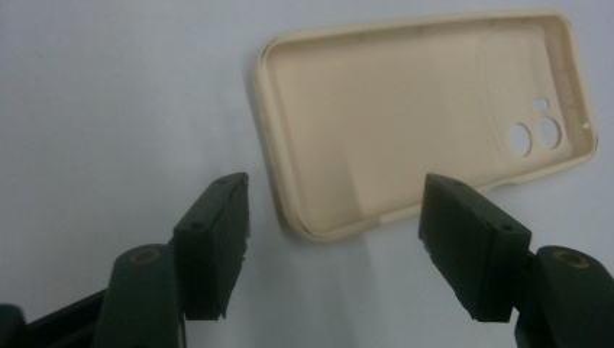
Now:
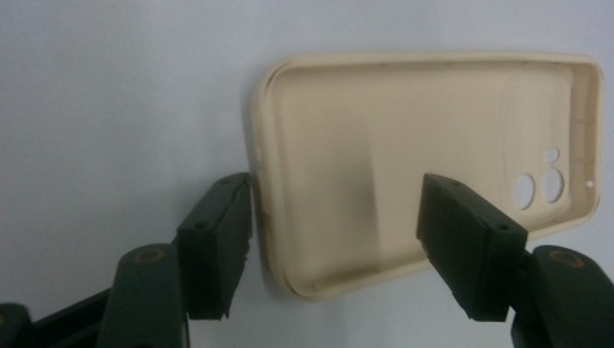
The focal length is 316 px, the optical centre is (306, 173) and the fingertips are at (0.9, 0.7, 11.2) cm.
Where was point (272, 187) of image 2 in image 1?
[278, 148]
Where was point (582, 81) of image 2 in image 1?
[554, 34]
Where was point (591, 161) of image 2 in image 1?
[581, 104]
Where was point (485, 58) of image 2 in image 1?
[453, 23]
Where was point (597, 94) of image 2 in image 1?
[571, 42]
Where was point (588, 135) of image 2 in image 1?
[573, 80]
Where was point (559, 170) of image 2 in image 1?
[552, 118]
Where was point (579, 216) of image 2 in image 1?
[582, 155]
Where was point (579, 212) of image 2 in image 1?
[582, 153]
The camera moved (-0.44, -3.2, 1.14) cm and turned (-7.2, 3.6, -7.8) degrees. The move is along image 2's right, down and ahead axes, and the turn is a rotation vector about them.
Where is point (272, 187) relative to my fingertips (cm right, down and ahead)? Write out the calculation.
In image 1: (278, 148)
Lens distortion: small
Corrected for the turn = (278, 148) rotated by (7.2, -3.6, 7.8) degrees = (264, 102)
Parallax in y = 102 - 187 = -85 px
Pixels from centre = 102 - 173 = -71 px
Depth = (focal length * move down - pixels from centre * move ahead) / parallax = (316 * (-3.2) - (-71) * 1.14) / (-85) = (-1011.2 - (-80.94)) / (-85) = -930.26 / (-85) = 10.9 cm
Right of the camera = (x - centre x) * depth / focal length = (272 - 306) * 10.9 / 316 = -1.2 cm
Down from the camera = (y - centre y) * depth / focal length = (187 - 173) * 10.9 / 316 = 0.5 cm
Offset = (right, down, depth) - fingertips = (-1.2, 0.5, 10.9) - (0.9, 0.7, 11.2) = (-2.1, -0.2, -0.3) cm
Would closing now pinch that exact spot? maybe
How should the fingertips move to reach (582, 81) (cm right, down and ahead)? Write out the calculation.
In image 1: (554, 34)
Lens distortion: small
Corrected for the turn = (554, 34) rotated by (7.2, -3.6, 7.8) degrees = (555, 27)
Parallax in y = 27 - 81 = -54 px
Pixels from centre = 27 - 173 = -146 px
Depth = (focal length * move down - pixels from centre * move ahead) / parallax = (316 * (-3.2) - (-146) * 1.14) / (-54) = (-1011.2 - (-166.44)) / (-54) = -844.76 / (-54) = 15.6 cm
Right of the camera ≈ 13.8 cm
Down from the camera ≈ -4.6 cm
Offset = (right, down, depth) - fingertips = (13.8, -4.6, 15.6) - (0.9, 0.7, 11.2) = (12.9, -5.3, 4.4) cm
Would closing now pinch that exact spot? no
